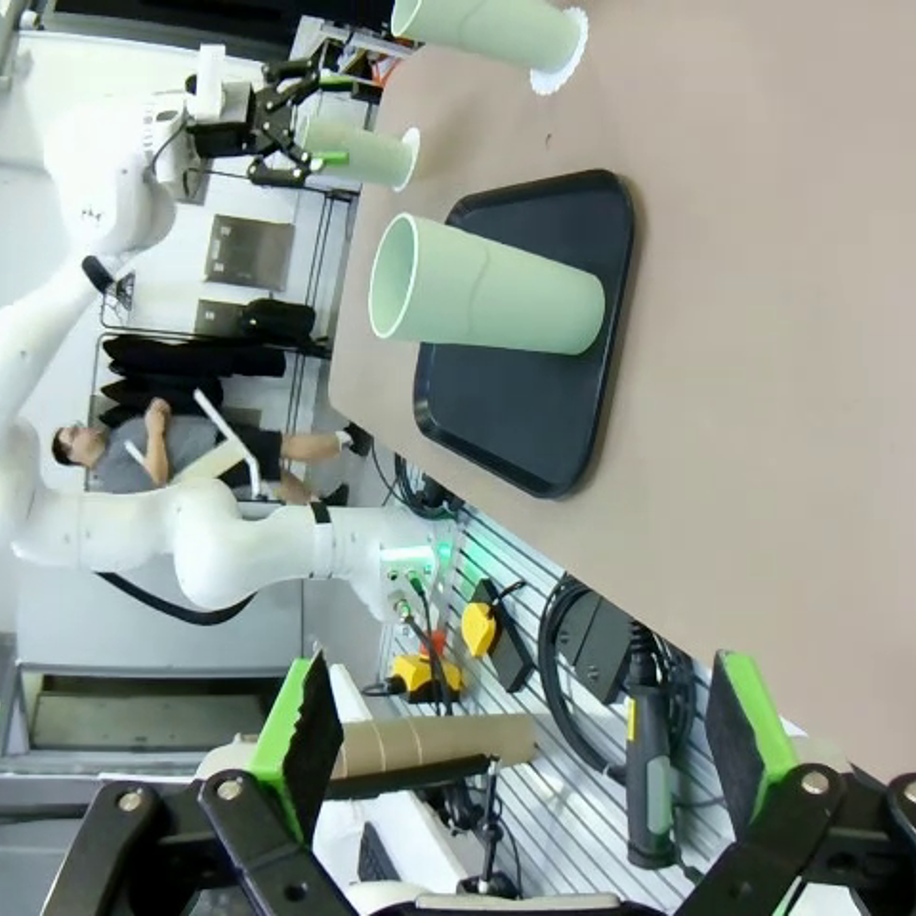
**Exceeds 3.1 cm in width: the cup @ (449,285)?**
Yes.

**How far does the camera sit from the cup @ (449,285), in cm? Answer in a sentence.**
The estimated depth of the cup @ (449,285) from the camera is 43.1 cm.

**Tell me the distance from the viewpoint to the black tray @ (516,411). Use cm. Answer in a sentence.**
The estimated depth of the black tray @ (516,411) from the camera is 61.0 cm.

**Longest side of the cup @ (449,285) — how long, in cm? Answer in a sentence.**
The actual length of the cup @ (449,285) is close to 17.3 cm.

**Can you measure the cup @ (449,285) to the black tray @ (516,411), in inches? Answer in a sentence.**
Going straight from the cup @ (449,285) to the black tray @ (516,411) covers 7.7 in.

